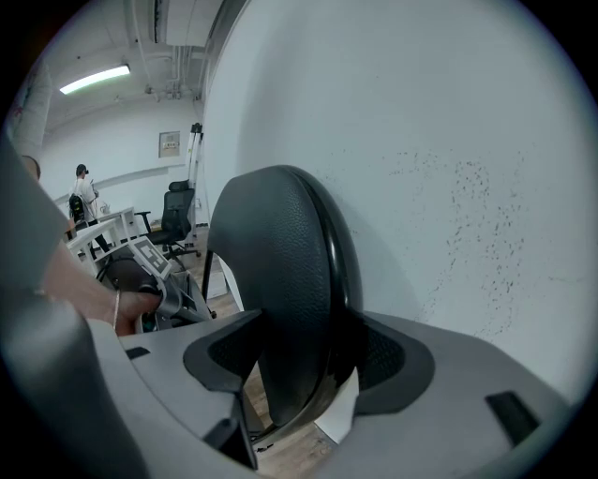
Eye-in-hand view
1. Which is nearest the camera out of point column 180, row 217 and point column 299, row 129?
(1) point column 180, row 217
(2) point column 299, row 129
(2) point column 299, row 129
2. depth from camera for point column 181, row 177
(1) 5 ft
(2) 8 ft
(2) 8 ft
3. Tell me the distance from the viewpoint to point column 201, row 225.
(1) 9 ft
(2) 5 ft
(1) 9 ft
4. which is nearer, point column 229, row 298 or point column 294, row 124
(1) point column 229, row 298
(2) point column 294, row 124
(2) point column 294, row 124
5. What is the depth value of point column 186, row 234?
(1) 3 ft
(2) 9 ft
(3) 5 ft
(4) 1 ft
(3) 5 ft
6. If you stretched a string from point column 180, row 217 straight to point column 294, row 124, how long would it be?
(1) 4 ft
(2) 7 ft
(2) 7 ft
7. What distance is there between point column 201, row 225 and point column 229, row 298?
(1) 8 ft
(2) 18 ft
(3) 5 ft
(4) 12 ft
(1) 8 ft
